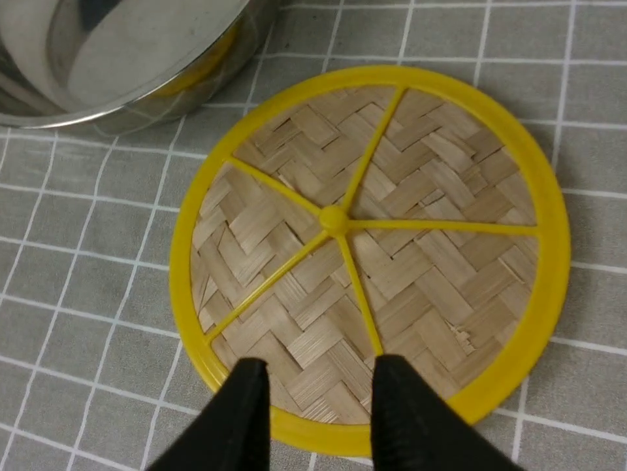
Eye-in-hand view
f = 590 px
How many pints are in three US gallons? There are 24 pints in three US gallons.
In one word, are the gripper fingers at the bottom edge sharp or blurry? Blurry
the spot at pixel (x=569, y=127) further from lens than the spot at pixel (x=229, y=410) Yes.
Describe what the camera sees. A round, woven disc with a yellow rim and yellow spokes lies on a grey surface marked with a grid of white lines. Part of a shiny metal bowl is visible in the upper left. Two dark gripper fingers reach in from the bottom edge.
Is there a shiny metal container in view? Yes, in the upper left.
